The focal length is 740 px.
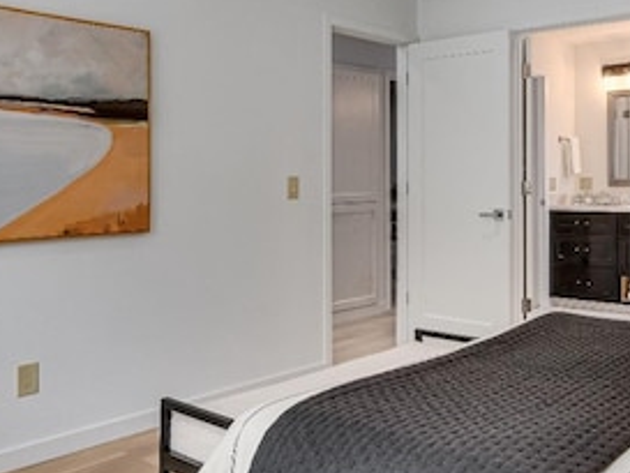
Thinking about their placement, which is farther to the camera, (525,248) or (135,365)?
(525,248)

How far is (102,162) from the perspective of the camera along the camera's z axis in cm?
332

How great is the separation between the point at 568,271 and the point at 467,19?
2.47 metres

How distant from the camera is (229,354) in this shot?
3883 millimetres

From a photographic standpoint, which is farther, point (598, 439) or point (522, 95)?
point (522, 95)

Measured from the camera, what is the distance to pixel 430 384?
6.22 ft

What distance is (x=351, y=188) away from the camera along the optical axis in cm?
616

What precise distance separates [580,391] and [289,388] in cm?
75

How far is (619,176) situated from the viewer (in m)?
6.34

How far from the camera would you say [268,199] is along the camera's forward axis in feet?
13.1

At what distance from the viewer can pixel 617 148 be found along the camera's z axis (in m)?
6.31

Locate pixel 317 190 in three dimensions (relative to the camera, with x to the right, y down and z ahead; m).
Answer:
(0.03, -0.27, 4.22)

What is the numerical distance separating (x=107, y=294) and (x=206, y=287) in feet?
1.66

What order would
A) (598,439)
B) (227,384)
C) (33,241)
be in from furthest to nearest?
1. (227,384)
2. (33,241)
3. (598,439)

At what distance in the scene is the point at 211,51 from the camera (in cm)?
369

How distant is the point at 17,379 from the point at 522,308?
268cm

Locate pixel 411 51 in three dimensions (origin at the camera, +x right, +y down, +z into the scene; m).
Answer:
(0.64, -1.20, 4.71)

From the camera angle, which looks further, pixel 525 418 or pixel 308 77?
pixel 308 77

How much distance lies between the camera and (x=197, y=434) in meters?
2.13

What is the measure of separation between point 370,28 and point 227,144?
1297 millimetres

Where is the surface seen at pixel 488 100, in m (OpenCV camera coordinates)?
(1.04, -0.82, 4.32)

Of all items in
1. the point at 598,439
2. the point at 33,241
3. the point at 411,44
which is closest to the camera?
the point at 598,439

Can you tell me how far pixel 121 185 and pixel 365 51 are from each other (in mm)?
3326
